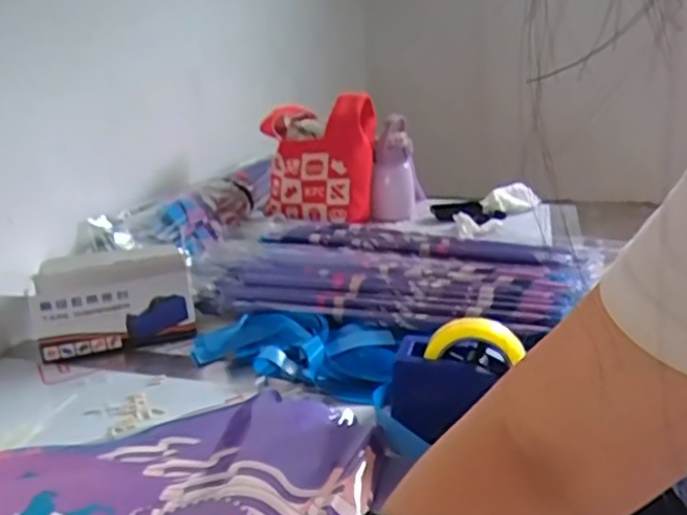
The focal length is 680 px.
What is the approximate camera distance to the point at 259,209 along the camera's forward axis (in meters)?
1.598

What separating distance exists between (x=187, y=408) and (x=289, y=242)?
0.436 metres

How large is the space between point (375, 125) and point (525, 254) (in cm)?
58.5

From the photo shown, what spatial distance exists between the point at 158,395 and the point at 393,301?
34.1cm

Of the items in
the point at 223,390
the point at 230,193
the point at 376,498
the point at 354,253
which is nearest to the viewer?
the point at 376,498

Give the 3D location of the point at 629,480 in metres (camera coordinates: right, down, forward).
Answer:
(0.128, 0.100, 0.301)

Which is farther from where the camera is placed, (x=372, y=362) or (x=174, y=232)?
(x=174, y=232)

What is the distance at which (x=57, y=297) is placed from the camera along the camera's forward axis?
2.991 ft

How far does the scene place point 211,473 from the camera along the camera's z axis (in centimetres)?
70.1

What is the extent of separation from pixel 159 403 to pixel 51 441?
127 mm

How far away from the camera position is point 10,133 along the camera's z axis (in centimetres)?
92.2

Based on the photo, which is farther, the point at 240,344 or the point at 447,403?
the point at 240,344

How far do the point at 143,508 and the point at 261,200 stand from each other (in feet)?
3.597

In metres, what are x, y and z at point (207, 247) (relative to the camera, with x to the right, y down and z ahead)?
(-0.242, -0.018, 1.207)

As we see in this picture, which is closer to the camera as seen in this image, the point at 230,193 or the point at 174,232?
the point at 174,232

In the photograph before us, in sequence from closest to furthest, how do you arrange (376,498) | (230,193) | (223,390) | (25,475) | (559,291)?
(376,498) → (25,475) → (223,390) → (559,291) → (230,193)

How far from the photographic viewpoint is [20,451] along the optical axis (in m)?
0.746

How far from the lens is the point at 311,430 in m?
0.744

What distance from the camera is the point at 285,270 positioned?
1.061m

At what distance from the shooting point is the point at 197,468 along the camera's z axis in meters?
0.713

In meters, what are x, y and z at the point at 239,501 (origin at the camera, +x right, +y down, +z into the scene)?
(-0.098, 0.229, 0.634)

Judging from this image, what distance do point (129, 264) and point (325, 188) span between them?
22.46 inches

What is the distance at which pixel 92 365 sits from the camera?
95.2 centimetres
